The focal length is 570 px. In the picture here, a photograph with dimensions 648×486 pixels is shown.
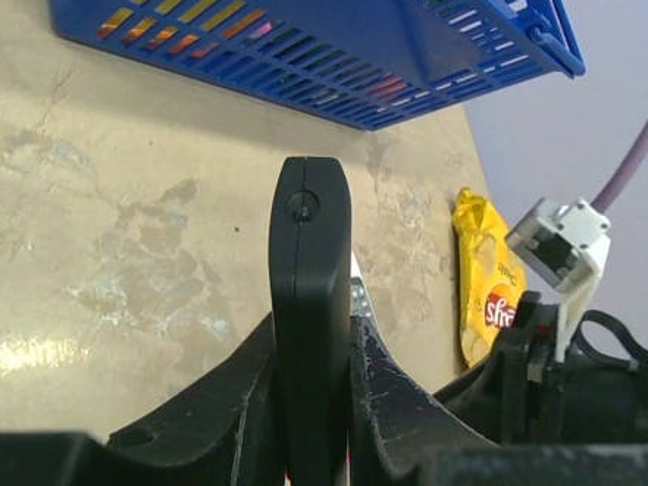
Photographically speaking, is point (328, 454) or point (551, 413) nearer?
point (328, 454)

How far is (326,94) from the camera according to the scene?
1.529 ft

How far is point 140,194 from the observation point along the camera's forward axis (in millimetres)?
345

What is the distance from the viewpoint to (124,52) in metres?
0.355

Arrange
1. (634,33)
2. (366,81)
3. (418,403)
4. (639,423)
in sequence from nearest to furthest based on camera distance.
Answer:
(418,403)
(639,423)
(366,81)
(634,33)

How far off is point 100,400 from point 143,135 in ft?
0.527

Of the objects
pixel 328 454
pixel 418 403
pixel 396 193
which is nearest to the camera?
pixel 418 403

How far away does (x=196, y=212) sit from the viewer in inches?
14.75

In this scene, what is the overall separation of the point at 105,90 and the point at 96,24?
0.133 feet

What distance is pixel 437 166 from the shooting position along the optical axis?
690 millimetres

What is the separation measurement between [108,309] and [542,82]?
70.4 cm

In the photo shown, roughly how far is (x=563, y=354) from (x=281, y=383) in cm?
22.4

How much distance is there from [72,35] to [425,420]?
327mm

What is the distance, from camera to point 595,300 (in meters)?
0.749

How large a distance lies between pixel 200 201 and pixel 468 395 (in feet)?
0.676

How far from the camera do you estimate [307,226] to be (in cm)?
9.3

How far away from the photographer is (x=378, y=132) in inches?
23.58

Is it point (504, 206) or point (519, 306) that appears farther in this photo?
point (504, 206)

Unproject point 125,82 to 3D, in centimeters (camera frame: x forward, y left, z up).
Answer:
(36.0, 12.4, 10.0)

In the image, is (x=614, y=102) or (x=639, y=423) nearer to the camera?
(x=639, y=423)

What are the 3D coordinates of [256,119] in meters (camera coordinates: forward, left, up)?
(0.449, 0.052, 0.097)

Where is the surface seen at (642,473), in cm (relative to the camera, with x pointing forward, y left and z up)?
(3.1, -1.8, -1.3)

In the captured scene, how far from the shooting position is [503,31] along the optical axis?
0.378m
